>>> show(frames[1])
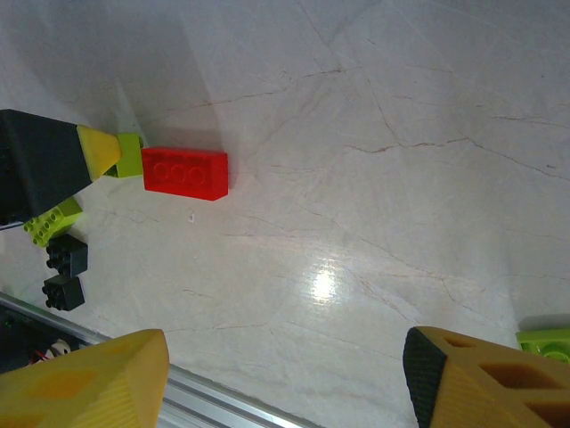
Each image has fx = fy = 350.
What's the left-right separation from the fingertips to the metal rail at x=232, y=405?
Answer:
left by 4.8 cm
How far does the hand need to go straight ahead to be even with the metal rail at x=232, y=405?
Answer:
15.0 cm
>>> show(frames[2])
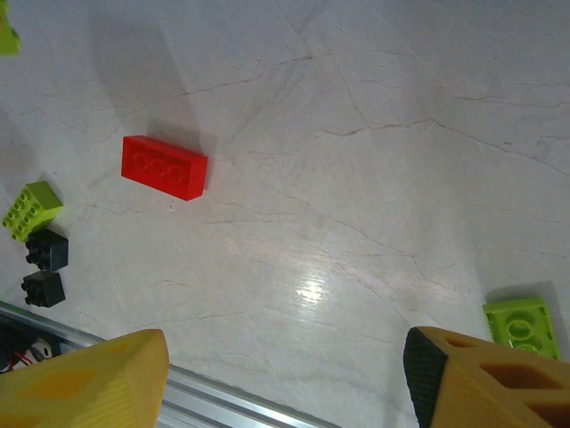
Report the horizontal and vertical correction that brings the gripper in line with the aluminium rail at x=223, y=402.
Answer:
left by 5.6 cm, then down by 23.3 cm
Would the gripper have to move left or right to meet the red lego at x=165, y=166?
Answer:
left
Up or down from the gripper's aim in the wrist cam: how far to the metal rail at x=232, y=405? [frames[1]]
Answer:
down by 23.8 cm
